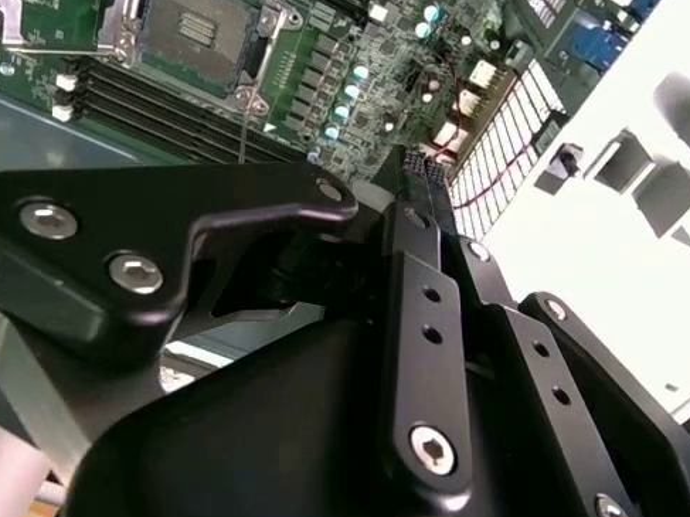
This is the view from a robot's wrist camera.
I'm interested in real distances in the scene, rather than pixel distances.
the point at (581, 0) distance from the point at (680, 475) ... 17 cm
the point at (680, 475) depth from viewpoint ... 9 cm
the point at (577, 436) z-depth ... 8 cm
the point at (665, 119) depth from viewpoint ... 34 cm
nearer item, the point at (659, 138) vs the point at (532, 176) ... The point at (532, 176)
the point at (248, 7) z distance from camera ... 31 cm
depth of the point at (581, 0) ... 20 cm
